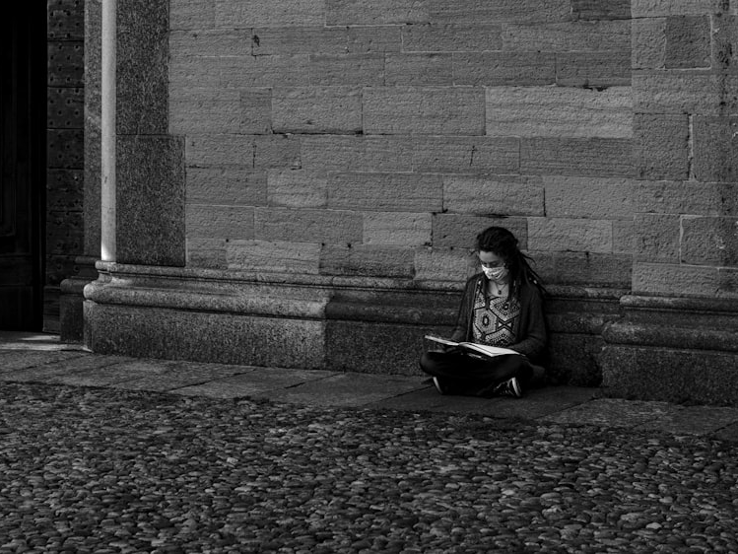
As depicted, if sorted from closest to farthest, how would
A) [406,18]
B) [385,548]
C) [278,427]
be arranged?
[385,548] → [278,427] → [406,18]

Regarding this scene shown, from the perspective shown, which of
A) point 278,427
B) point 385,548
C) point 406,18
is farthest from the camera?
point 406,18

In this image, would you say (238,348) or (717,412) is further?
(238,348)

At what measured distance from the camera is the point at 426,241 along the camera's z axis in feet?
28.1

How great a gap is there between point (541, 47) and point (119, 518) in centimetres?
379

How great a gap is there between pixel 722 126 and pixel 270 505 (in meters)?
3.20

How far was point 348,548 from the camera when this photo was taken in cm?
509

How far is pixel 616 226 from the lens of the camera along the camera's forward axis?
807 cm

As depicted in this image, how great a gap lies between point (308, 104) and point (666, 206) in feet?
7.04

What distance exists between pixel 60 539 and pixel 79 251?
18.7 ft

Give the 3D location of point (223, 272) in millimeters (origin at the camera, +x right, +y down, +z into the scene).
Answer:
(-839, -26, 9127)

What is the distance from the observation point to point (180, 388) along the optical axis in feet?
26.9

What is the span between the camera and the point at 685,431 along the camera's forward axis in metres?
6.97

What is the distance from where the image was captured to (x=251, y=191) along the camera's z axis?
902 cm

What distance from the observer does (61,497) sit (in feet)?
19.1

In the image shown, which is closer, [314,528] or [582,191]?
[314,528]

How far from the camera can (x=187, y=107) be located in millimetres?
9176

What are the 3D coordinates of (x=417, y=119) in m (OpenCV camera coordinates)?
(0.26, -0.84, 8.52)

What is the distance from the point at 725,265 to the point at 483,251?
1.18 metres

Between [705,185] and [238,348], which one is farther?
[238,348]

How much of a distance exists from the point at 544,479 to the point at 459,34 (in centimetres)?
310

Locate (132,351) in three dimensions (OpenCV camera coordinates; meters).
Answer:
(-1.40, 0.44, 9.40)

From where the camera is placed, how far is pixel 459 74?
8.39m
